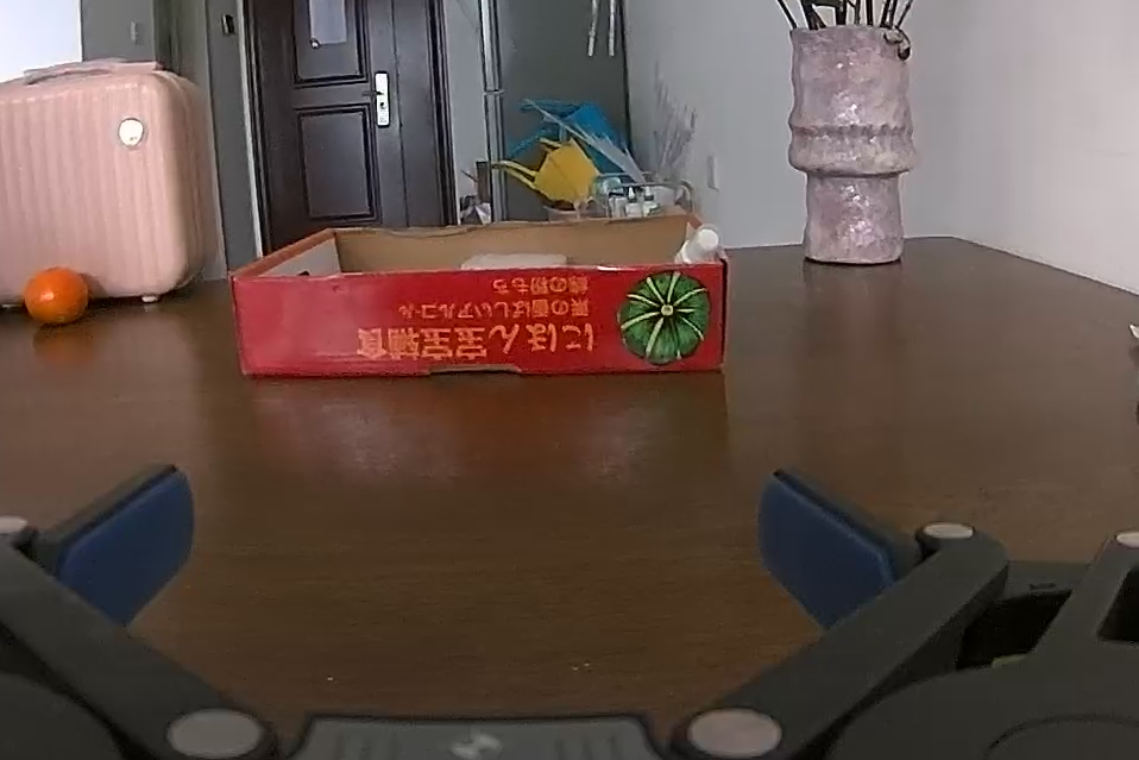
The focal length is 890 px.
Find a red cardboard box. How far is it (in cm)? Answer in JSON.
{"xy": [346, 301], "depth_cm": 56.7}
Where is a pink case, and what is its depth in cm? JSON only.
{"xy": [82, 167], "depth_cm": 82.4}
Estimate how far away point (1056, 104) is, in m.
0.74
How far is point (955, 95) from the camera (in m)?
0.96
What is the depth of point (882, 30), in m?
0.79
